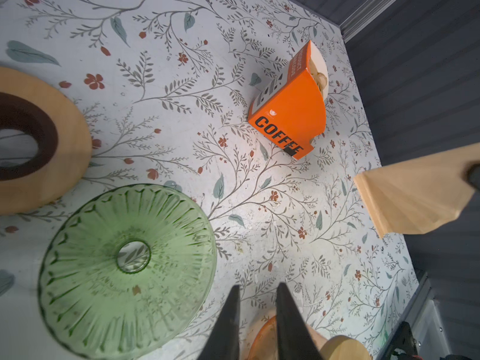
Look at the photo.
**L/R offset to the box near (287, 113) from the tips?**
4.2 cm right, more or less.

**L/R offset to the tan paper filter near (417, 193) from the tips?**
15.9 cm right, more or less.

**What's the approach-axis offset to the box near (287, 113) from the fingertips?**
About 22.0 cm.

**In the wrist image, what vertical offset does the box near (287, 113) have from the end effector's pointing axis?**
Approximately 4.1 cm up.

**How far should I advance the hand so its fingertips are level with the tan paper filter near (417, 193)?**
10.9 cm along the approach axis.

